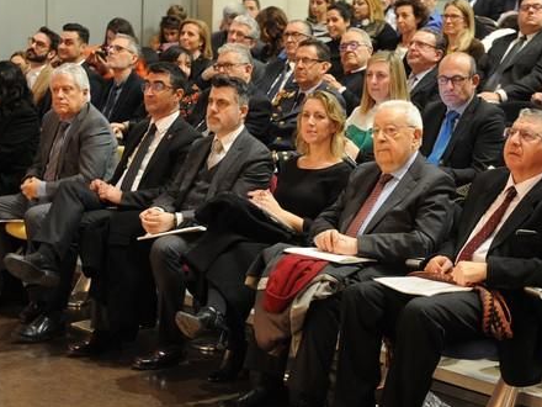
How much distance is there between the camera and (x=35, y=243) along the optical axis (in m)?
5.83

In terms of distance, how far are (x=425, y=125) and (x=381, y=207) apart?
4.08 feet

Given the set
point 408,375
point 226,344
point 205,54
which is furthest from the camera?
point 205,54

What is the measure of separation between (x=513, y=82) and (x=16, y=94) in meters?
3.08

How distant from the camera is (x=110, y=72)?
7.99m

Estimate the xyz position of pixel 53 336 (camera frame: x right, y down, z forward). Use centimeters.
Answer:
(-112, 68, 574)

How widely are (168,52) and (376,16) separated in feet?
6.63

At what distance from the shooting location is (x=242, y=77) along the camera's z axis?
6453mm

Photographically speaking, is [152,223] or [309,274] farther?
[152,223]

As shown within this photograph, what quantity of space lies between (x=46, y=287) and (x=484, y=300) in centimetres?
270

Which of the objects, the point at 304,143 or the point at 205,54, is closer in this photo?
the point at 304,143

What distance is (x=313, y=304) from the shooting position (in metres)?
4.21

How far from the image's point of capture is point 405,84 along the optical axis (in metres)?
5.74

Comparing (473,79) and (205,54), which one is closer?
(473,79)

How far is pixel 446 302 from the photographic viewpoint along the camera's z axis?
394cm

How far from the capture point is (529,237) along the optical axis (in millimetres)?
4046

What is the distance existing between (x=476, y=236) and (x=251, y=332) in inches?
42.2

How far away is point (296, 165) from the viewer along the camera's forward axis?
197 inches

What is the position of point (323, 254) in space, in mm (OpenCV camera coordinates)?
(207, 202, 4374)

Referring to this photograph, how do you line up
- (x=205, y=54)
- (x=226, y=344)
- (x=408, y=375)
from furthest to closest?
1. (x=205, y=54)
2. (x=226, y=344)
3. (x=408, y=375)

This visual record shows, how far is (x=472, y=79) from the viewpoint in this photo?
17.8 ft

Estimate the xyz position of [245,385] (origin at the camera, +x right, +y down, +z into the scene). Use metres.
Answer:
(-0.11, 0.82, 4.97)

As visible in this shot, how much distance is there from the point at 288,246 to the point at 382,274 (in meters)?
0.48
